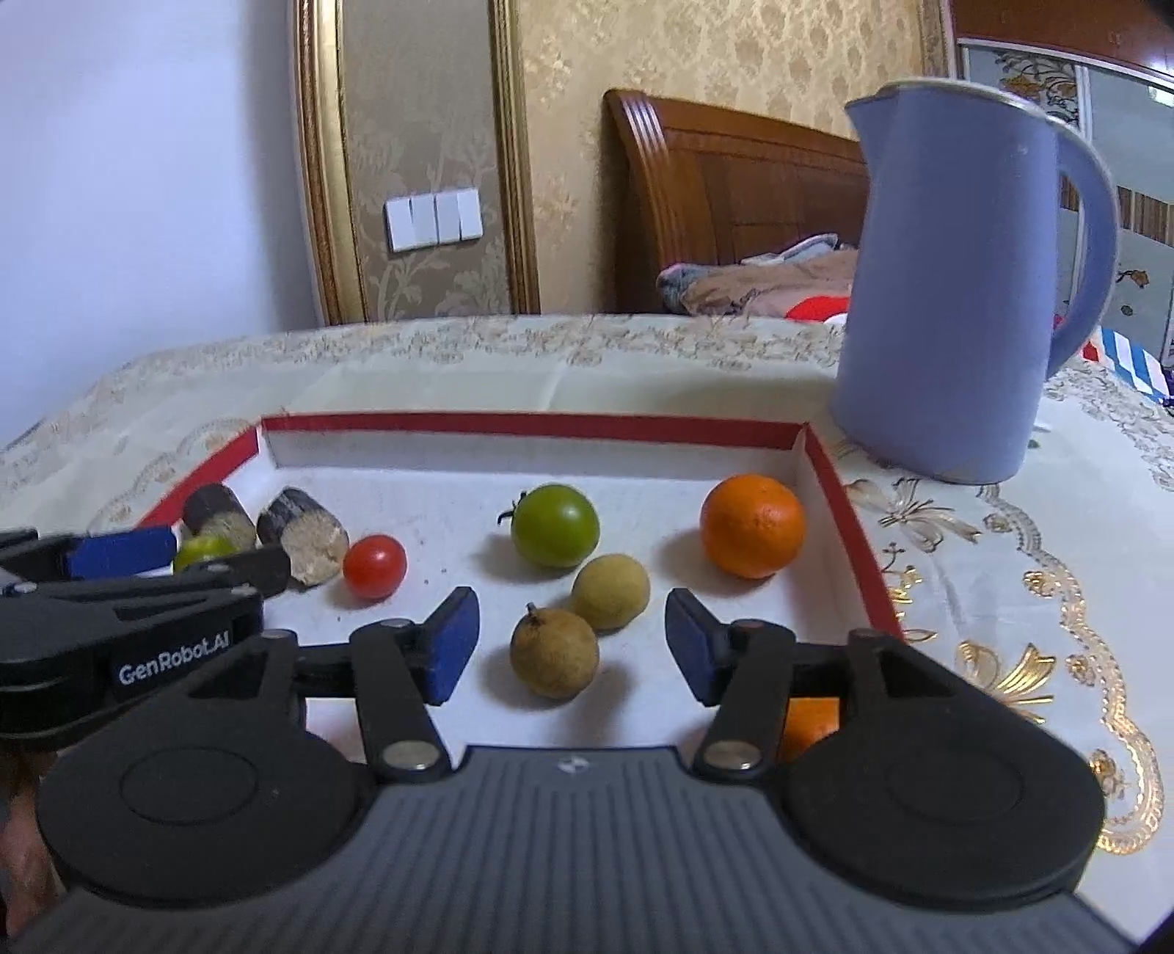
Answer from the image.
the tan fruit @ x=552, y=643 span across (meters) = 0.029
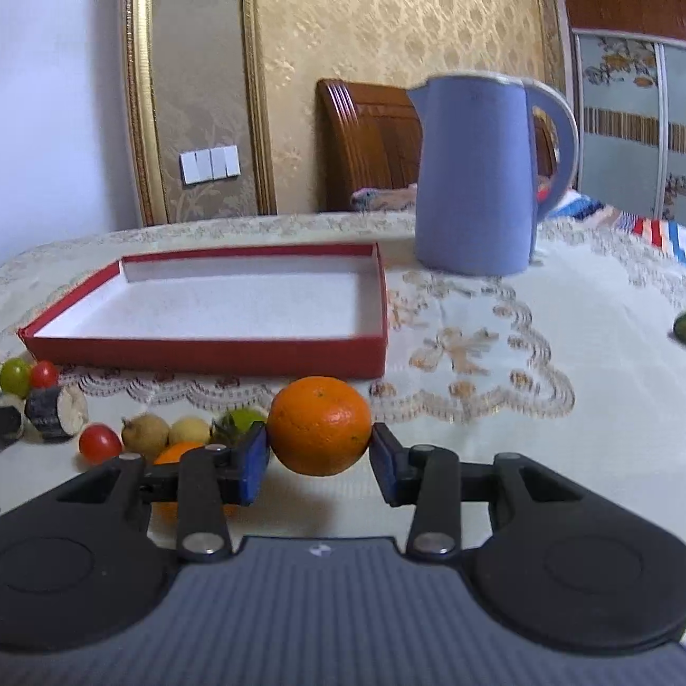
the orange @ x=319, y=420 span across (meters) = 0.036
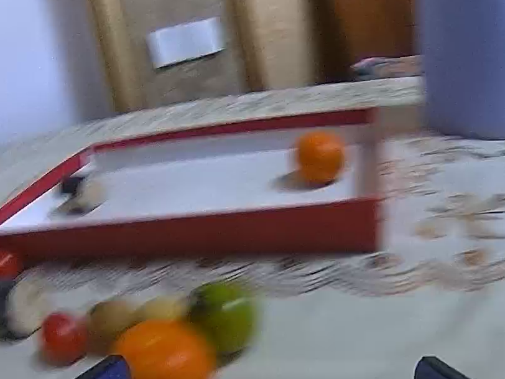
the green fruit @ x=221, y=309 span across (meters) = 0.033
